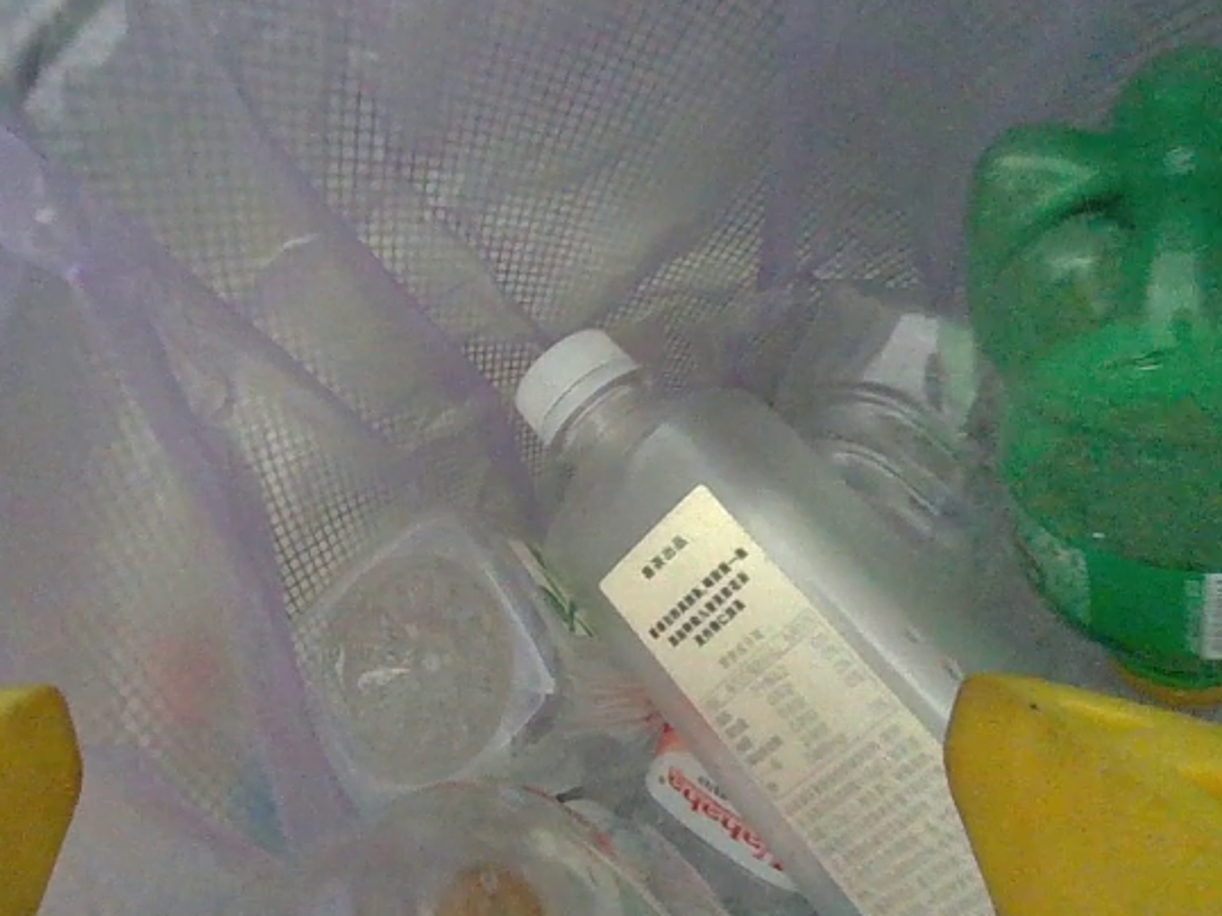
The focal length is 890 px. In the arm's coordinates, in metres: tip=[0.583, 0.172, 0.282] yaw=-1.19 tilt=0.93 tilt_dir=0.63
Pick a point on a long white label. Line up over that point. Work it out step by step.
Long white label: pixel (851, 767)
Going straight down, the gripper lands at: (673, 762)
Gap right in the picture ~ 0.033 m
Gap up in the picture ~ -0.003 m
Picture right, in the arm's axes = (cos(yaw), sin(yaw)) = (cos(-1.19), sin(-1.19)) = (0.372, -0.928)
Picture up, in the arm's axes = (-sin(yaw), cos(yaw)) = (0.928, 0.372)
Move = gap right * picture right + gap up * picture up = 0.033 * (0.372, -0.928) + (-0.003) * (0.928, 0.372) = (0.009, -0.032) m
Goal = tip + move = (0.583, 0.172) + (0.009, -0.032) = (0.592, 0.140) m
Length of the move = sqrt(0.009**2 + (-0.032)**2) = 0.033 m
Lined up to begin with (within 0.02 m)? 0.033 >= 0.02, so no
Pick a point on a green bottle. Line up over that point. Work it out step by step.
Green bottle: pixel (1098, 227)
Going straight down, the gripper lands at: (673, 762)
Gap right in the picture ~ 0.082 m
Gap up in the picture ~ 0.070 m
Picture right, in the arm's axes = (cos(yaw), sin(yaw)) = (cos(-1.19), sin(-1.19)) = (0.372, -0.928)
Picture up, in the arm's axes = (-sin(yaw), cos(yaw)) = (0.928, 0.372)
Move = gap right * picture right + gap up * picture up = 0.082 * (0.372, -0.928) + 0.070 * (0.928, 0.372) = (0.095, -0.050) m
Goal = tip + move = (0.583, 0.172) + (0.095, -0.050) = (0.678, 0.122) m
Length of the move = sqrt(0.095**2 + (-0.050)**2) = 0.107 m
Lined up to begin with (within 0.02 m)? 0.107 >= 0.02, so no
